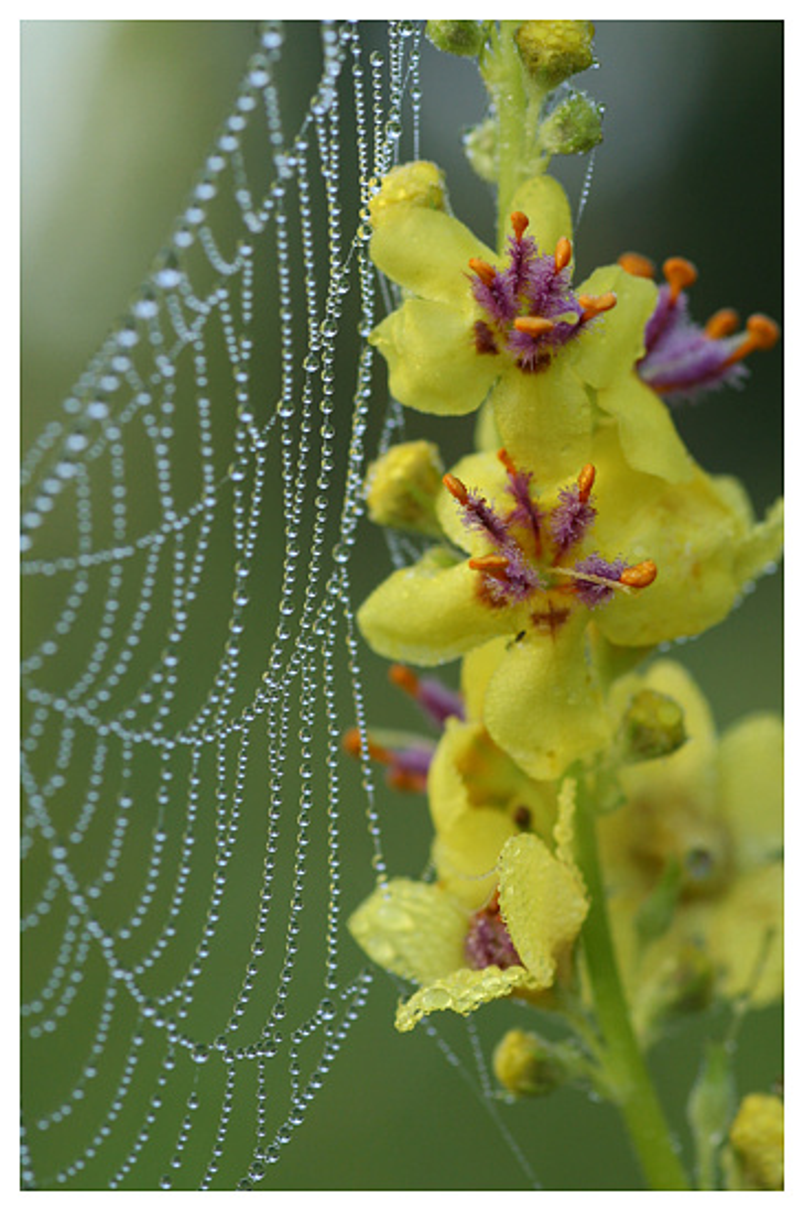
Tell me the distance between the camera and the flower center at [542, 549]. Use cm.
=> 10.9 cm
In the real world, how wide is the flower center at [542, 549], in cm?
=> 0.9 cm
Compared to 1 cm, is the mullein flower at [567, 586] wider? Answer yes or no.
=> yes
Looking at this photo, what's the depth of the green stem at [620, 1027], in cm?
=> 11.2 cm
